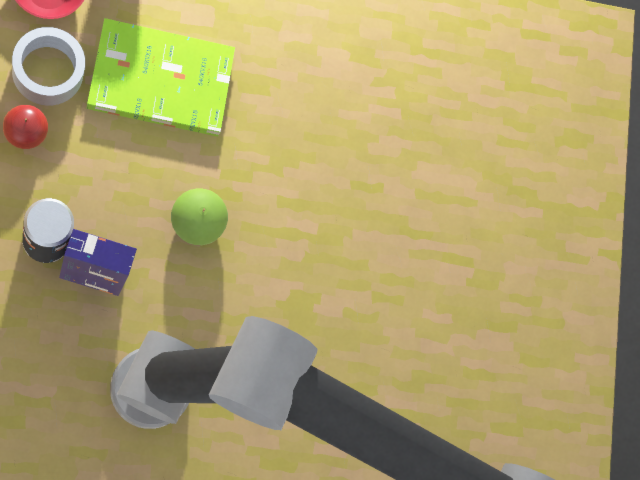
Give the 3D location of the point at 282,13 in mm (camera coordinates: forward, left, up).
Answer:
(2095, 57, 344)

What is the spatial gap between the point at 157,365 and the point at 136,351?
0.20 m

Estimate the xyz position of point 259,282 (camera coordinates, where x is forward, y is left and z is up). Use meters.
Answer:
(2.001, 0.088, -0.062)

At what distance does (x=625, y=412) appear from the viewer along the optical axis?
281.7cm

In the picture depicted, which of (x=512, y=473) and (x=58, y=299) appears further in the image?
(x=58, y=299)

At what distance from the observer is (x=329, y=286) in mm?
2024

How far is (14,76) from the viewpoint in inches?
76.93

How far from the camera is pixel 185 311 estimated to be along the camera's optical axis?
77.50 inches

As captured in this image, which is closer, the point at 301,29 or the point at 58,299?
the point at 58,299

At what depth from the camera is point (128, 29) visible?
201.1cm

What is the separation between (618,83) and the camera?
219.9 centimetres

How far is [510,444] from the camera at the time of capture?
203.6cm

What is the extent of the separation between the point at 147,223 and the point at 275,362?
24.08 inches

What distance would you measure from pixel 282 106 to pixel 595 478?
72.6 cm

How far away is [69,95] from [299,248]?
0.40 meters

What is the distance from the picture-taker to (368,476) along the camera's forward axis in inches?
77.91

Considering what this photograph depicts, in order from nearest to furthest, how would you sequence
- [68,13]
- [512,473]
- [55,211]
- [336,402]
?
[336,402]
[512,473]
[55,211]
[68,13]
